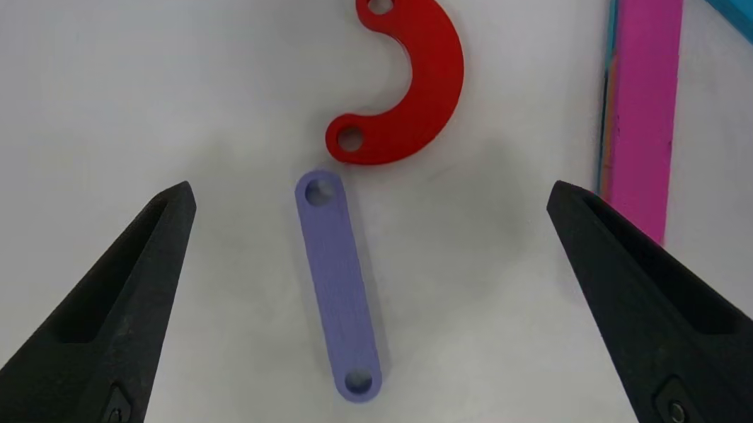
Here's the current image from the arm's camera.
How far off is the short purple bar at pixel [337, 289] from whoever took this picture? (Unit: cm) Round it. 17 cm or so.
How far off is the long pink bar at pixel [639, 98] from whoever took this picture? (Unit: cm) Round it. 16 cm or so.
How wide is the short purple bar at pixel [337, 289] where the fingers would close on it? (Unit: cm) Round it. Maybe 2 cm.
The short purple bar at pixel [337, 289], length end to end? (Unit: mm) 87 mm, roughly.
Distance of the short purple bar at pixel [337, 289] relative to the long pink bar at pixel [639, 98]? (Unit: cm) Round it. About 12 cm apart.
